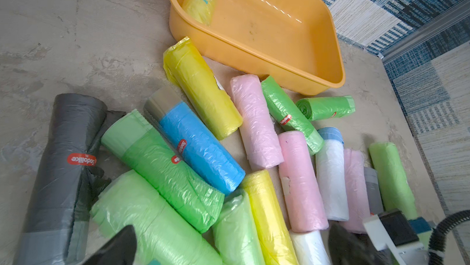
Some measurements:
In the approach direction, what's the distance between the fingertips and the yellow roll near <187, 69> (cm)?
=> 20.0 centimeters ahead.
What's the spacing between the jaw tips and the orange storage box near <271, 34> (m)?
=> 0.418 meters away.
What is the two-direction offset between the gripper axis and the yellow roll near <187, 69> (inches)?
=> To center the yellow roll near <187, 69> on the tool axis, the gripper moves 2.4 inches to the left and 1.0 inches up.
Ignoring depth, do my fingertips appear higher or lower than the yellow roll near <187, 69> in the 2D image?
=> In the 2D image, the fingertips appear lower than the yellow roll near <187, 69>.
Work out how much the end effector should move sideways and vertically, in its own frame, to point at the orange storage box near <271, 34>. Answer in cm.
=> Move the gripper 8.4 centimeters to the right and 5.1 centimeters up.
